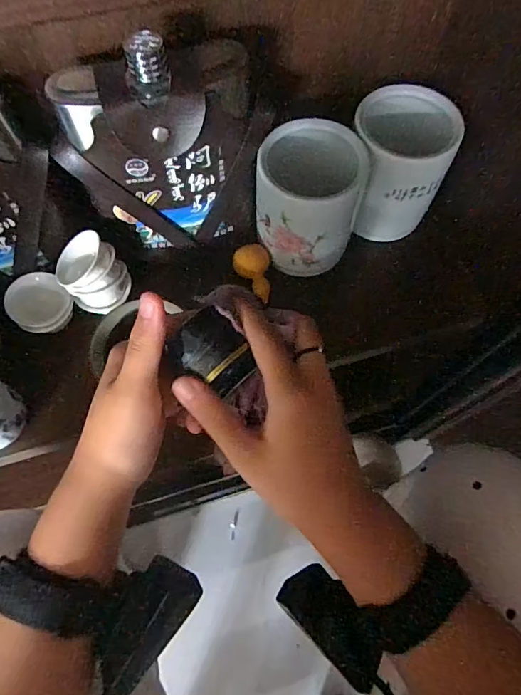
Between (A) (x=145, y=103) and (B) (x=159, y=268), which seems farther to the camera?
(B) (x=159, y=268)

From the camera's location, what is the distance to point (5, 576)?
0.779 ft

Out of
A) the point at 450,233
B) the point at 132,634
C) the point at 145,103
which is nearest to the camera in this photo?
the point at 132,634

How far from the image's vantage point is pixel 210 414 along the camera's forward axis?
0.246 meters

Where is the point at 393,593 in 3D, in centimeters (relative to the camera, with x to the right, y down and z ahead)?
(7.0, 13.0, 23.3)

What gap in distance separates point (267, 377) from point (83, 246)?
0.262 m

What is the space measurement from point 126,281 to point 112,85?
16.4 centimetres

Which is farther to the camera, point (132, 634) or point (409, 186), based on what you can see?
point (409, 186)

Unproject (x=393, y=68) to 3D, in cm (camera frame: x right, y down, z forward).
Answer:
(12.4, -26.0, 41.1)

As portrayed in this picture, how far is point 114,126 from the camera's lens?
321mm

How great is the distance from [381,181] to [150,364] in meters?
0.294

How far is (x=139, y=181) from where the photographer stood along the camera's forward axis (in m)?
0.369

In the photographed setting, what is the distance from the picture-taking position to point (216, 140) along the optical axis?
0.357m

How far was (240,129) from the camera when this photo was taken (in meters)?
0.366

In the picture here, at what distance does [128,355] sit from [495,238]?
1.224 ft

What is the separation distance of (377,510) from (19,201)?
0.357 metres

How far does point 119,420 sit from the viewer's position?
0.786 ft

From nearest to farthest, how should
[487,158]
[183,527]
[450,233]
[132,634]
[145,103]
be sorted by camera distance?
[132,634] → [145,103] → [487,158] → [450,233] → [183,527]

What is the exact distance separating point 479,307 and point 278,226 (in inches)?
8.92

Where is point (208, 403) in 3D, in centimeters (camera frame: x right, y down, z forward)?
(-2.9, 3.1, 24.7)

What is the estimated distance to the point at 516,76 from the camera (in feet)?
1.250

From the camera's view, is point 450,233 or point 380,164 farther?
point 450,233

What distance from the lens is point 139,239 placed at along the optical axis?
0.434m
